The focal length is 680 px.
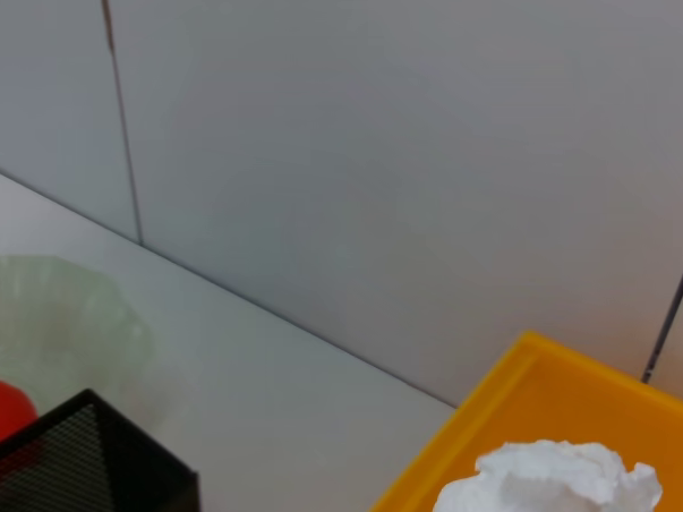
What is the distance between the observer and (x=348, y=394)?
0.45 meters

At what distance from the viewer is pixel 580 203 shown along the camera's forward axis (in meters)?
0.33

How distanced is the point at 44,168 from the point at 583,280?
486 millimetres

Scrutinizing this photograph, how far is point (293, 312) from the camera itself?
19.68 inches

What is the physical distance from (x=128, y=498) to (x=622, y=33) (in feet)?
0.96

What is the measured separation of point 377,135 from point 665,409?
202 mm

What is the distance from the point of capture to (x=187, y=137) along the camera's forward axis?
0.48 m

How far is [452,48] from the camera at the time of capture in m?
0.34

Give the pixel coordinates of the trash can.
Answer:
(517, 421)

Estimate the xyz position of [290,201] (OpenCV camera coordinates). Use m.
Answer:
(-0.033, -0.036, 0.448)

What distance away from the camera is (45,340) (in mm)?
465

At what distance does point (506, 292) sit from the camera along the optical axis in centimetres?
38.0

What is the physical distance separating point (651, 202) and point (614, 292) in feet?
0.17

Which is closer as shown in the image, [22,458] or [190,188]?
[22,458]

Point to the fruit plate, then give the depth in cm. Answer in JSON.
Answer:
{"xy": [52, 312], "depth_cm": 46.4}

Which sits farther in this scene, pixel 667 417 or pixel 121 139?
pixel 121 139

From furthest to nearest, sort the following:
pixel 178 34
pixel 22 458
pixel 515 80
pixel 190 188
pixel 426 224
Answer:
pixel 190 188, pixel 178 34, pixel 426 224, pixel 515 80, pixel 22 458

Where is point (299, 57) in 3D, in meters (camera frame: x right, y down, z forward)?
(-0.024, -0.113, 0.391)

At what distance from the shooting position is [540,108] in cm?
32.2
